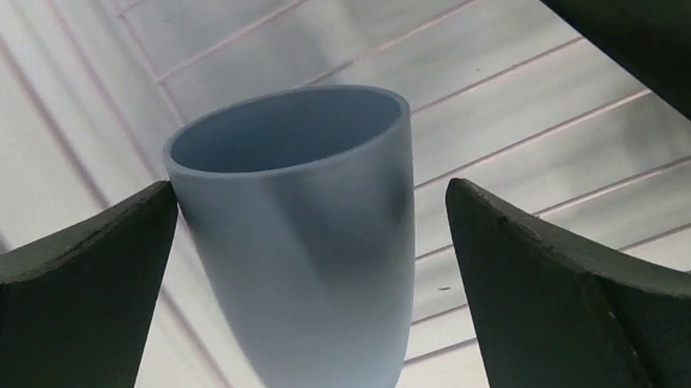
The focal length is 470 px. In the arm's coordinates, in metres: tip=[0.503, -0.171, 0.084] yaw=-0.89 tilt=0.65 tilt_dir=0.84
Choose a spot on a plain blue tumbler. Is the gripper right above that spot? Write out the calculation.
Plain blue tumbler: at (301, 241)
Where the gripper would land: (309, 191)
Offset right in the picture ≈ 0.002 m
Offset up in the picture ≈ 0.000 m
Picture right, in the arm's axes = (cos(yaw), sin(yaw)) = (cos(-0.89), sin(-0.89)) = (0.629, -0.777)
Picture up, in the arm's axes = (-sin(yaw), cos(yaw)) = (0.777, 0.629)
Move = offset right × picture right + offset up × picture up = 0.002 × (0.629, -0.777) + 0.000 × (0.777, 0.629) = (0.001, -0.002) m
New position = tip + move = (0.503, -0.171) + (0.001, -0.002) = (0.504, -0.173) m
Distance to move = √(0.001² + (-0.002)²) = 0.002 m
Lined up (within 0.02 m)? 0.002 < 0.02, so yes
